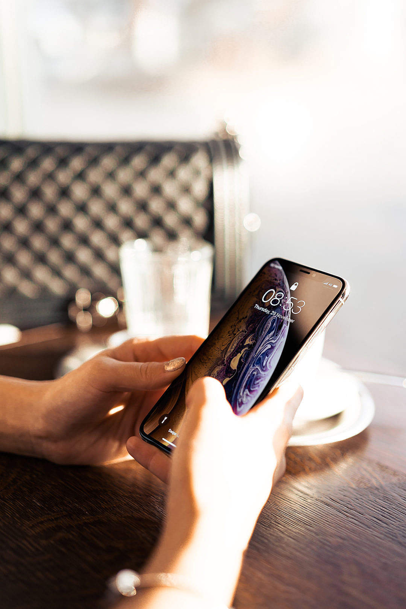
(1) At what distance from the camera does the smartphone appear (centimetres)?
Solution: 43.0 cm
(2) How far off is the drinking glass at <167, 287> from whoever took this picture (centimetres)?
Solution: 63.3 cm
(3) Where along the depth axis is the white saucer at <338, 421>, counting from the camera (centimetres)?
Solution: 47.5 cm
(4) How far into the scene is the spot at <269, 395>, counting from the camera (centimetres)?
Solution: 40.1 cm
(5) For this image, determine the depth of the spot at <94, 455>. Report lengths in centimetres.
Solution: 43.9 cm
(6) What depth would a depth sensor at the camera report for the spot at <39, 301> (centimetres)?
Solution: 85.5 cm
